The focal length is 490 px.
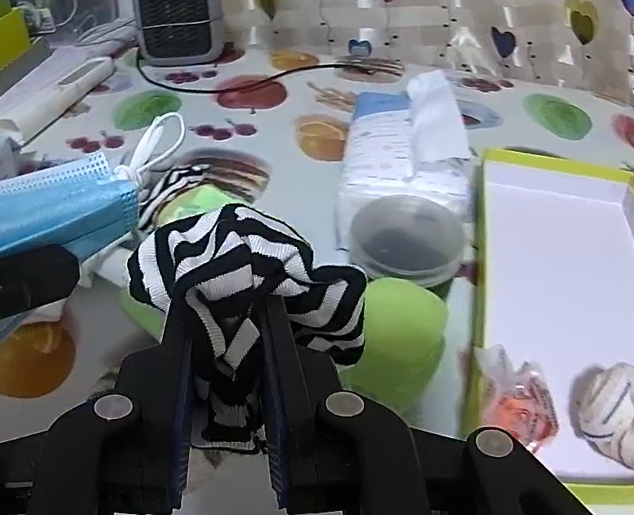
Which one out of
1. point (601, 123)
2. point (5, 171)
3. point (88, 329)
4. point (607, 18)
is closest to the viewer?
point (88, 329)

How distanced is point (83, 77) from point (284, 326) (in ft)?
1.887

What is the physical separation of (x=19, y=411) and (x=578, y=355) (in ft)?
1.137

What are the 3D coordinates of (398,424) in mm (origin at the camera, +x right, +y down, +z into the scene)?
(15, 29, 81)

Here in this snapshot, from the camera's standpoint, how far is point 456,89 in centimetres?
54.9

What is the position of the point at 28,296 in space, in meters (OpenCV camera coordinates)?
(-0.088, 0.014, 0.133)

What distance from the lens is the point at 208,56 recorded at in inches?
23.66

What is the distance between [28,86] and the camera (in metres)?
0.602

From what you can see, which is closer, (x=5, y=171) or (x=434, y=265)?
(x=434, y=265)

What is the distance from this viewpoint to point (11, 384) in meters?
0.257

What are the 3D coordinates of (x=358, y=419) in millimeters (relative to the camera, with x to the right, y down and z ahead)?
(8, 28, 81)

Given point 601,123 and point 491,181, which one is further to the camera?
point 601,123

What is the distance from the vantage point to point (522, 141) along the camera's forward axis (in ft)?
1.535

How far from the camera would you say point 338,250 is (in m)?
0.355

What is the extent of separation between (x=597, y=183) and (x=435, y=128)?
0.184 metres

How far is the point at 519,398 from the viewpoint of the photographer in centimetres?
23.0

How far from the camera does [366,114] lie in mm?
368

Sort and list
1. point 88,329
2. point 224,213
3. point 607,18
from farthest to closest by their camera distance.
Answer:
point 607,18, point 88,329, point 224,213

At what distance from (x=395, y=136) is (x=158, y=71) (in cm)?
41.6

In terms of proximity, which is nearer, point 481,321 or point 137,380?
point 137,380

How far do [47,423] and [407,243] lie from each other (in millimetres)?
231

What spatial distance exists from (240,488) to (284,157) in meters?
0.298

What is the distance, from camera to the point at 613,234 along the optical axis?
36.0 cm
